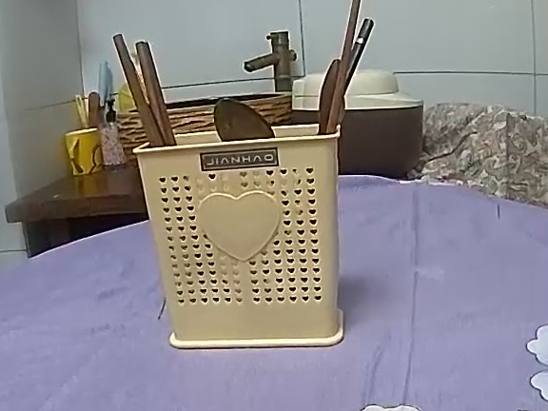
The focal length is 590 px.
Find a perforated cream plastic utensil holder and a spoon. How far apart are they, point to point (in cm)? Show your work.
Perforated cream plastic utensil holder: pixel (244, 215), depth ≈ 40.0 cm
Spoon: pixel (238, 121), depth ≈ 40.9 cm
Offset across the image ≈ 6.9 cm
Depth offset = 40.9 − 40.0 = 0.9 cm
Total distance = √(offset across the image² + depth offset²) = √(6.9² + 0.9²) = 7.0 cm
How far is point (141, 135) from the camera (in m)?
1.074
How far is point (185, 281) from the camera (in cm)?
42.7
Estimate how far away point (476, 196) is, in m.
0.764
